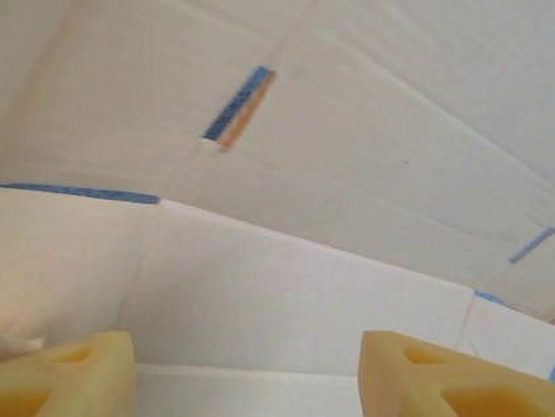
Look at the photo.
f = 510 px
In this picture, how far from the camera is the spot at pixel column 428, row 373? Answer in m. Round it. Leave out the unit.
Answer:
0.08
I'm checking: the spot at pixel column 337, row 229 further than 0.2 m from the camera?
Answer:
no
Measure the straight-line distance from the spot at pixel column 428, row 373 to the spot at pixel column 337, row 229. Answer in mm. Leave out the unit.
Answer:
61
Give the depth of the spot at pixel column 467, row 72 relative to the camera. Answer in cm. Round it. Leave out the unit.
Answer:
11
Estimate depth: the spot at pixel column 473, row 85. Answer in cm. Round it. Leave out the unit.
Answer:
11
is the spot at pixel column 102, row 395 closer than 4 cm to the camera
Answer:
no
